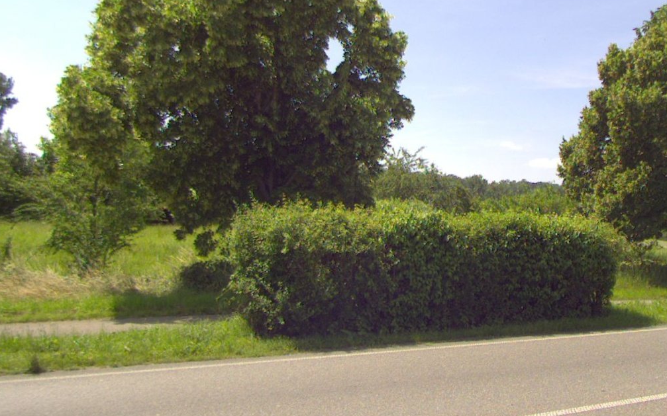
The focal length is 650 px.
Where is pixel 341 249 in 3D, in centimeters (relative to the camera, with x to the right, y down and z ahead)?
(14, 63, 1008)

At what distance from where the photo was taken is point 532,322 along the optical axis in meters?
11.3

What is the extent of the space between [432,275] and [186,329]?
4011 mm

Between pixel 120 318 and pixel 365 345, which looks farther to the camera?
pixel 120 318

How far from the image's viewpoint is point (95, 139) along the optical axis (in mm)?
14187

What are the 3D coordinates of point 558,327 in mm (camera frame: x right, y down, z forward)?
(3805, 1949, 10663)

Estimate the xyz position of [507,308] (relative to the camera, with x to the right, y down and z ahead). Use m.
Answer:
(3.28, 1.83, 12.00)

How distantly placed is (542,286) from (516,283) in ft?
1.59

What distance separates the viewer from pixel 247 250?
10.2 meters

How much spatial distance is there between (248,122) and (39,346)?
28.5 ft

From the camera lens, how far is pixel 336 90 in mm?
15545

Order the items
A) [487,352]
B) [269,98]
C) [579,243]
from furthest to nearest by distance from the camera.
[269,98] > [579,243] > [487,352]

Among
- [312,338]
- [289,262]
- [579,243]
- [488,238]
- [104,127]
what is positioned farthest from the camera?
[104,127]

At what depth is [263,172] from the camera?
54.1 feet

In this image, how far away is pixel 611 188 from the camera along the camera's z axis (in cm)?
2439

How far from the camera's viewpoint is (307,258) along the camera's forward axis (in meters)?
9.79

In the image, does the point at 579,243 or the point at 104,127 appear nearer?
the point at 579,243

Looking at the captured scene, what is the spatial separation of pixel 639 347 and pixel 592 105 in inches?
751

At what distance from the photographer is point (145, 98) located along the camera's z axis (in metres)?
14.3

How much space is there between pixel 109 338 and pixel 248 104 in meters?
8.19

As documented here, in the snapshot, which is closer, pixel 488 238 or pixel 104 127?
pixel 488 238

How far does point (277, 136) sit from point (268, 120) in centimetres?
49

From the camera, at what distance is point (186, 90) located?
45.8 ft
